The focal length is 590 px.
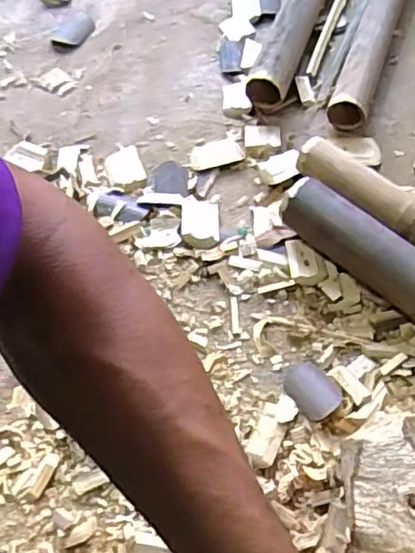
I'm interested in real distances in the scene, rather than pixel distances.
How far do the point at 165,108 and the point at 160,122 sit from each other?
24 mm

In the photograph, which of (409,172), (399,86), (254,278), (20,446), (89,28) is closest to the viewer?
(20,446)

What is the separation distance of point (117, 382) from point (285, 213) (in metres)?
0.38

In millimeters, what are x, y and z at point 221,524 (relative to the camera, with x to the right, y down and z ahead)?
(7, 108, 258)

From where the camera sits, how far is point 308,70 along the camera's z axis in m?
0.76

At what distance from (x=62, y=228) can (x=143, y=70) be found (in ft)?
1.91

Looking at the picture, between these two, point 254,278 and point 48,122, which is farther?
point 48,122

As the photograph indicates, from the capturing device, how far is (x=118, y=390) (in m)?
0.27

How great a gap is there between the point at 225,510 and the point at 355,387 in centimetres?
30.5

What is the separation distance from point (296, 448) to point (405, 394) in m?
0.12

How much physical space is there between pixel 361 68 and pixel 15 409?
0.53 metres

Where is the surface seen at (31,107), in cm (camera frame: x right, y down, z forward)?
(-22.2, -21.6, 77.8)

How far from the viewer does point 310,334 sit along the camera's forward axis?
574mm

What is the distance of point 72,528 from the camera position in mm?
507

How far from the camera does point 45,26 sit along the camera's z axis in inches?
33.84

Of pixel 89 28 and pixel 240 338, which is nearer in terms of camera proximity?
pixel 240 338

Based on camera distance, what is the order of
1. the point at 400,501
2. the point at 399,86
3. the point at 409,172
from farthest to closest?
the point at 399,86 > the point at 409,172 > the point at 400,501

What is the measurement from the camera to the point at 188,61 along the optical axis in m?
0.80

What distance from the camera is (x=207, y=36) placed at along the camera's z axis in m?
0.82

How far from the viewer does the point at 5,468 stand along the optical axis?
0.54 m

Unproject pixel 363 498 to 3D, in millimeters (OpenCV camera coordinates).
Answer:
(122, 174, 449)

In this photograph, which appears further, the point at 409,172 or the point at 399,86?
the point at 399,86

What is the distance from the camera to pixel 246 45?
0.79 meters
